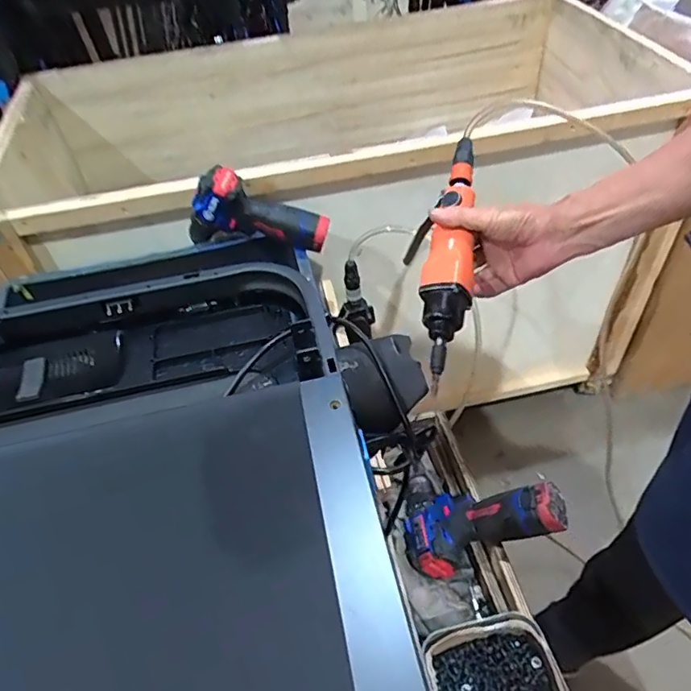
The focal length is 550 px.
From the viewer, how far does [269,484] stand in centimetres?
50.1

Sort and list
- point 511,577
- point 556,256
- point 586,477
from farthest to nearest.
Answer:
point 586,477 → point 511,577 → point 556,256

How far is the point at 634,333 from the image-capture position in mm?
1277

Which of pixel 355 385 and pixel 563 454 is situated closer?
pixel 355 385

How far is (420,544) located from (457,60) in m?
1.24

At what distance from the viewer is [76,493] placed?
0.44m

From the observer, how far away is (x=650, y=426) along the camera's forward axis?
54.95 inches

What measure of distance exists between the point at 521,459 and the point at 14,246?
120.6 cm

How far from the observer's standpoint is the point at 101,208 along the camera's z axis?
32.25 inches

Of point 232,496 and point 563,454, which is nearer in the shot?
point 232,496

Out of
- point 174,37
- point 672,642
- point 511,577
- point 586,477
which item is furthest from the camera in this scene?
point 174,37

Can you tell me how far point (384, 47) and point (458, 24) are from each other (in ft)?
0.70

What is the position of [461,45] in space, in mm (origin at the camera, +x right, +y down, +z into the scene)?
(300, -774, 1410)

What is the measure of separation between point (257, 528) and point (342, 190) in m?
0.58

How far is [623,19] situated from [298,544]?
4.503 feet

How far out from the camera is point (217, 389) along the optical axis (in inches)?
20.91

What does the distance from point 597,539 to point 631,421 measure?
323 mm

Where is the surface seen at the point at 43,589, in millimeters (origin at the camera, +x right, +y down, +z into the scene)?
(-250, 202, 452)

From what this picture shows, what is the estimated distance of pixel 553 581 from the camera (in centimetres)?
112.1

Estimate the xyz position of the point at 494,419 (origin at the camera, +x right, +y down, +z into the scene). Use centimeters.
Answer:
(40.8, 20.1, 149.4)

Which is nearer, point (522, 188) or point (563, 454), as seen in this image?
point (522, 188)

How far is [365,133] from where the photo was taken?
55.49 inches

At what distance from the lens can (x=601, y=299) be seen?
134.8 cm
